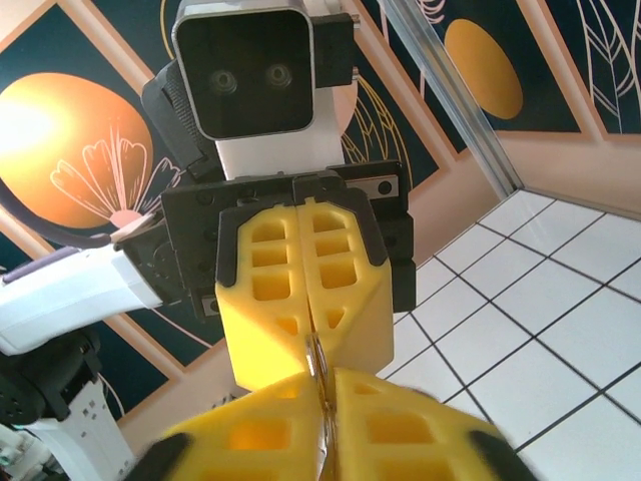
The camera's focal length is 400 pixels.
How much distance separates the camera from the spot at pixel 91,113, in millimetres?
About 665 mm.

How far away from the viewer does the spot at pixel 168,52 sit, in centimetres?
Looks like 65.4 cm.

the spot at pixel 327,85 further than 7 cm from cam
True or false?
true

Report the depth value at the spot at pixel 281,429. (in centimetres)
I'd estimate 7.1 cm.

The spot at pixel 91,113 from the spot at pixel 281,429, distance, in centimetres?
approx 75.0 cm

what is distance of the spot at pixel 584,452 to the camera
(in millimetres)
340 mm.

